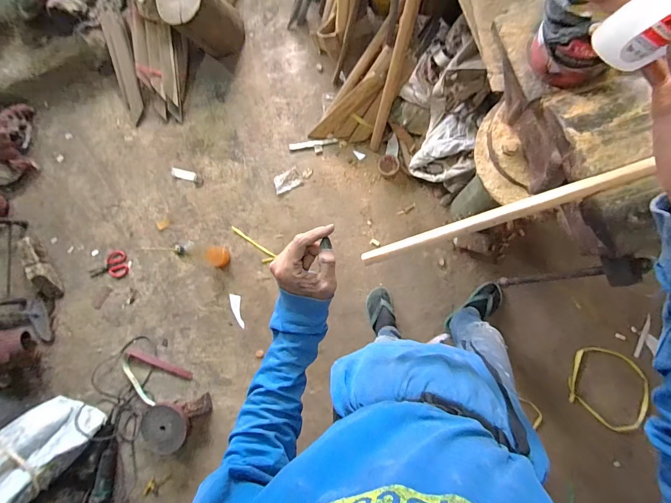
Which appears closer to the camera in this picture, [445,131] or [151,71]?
[445,131]

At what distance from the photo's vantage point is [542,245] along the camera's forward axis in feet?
4.39

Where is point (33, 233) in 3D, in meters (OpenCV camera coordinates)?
(-1.498, -0.091, 1.714)

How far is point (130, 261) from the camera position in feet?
5.29

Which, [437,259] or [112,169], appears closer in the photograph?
[437,259]

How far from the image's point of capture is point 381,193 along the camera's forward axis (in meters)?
1.47

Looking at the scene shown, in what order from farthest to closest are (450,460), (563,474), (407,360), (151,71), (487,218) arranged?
(151,71) > (563,474) > (407,360) > (487,218) > (450,460)

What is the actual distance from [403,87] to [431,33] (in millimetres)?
182

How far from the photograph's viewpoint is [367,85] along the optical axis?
1.28m

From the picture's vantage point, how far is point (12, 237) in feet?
5.62

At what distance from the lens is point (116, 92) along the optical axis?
1.68 meters

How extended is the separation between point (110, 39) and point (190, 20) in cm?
52.6

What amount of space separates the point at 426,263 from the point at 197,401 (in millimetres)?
1145

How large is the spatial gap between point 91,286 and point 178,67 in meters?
1.09

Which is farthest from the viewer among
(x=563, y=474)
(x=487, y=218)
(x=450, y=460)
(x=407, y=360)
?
(x=563, y=474)

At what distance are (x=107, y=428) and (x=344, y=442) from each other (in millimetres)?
1742

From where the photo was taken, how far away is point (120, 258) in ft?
5.30

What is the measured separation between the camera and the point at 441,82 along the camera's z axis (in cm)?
106.9

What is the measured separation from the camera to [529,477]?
1.175 feet

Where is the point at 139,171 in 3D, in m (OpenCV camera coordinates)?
(-0.937, -0.382, 1.653)

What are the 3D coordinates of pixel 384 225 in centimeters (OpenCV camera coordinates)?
(21.0, -11.0, 146.6)

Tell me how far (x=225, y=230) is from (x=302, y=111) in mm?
634
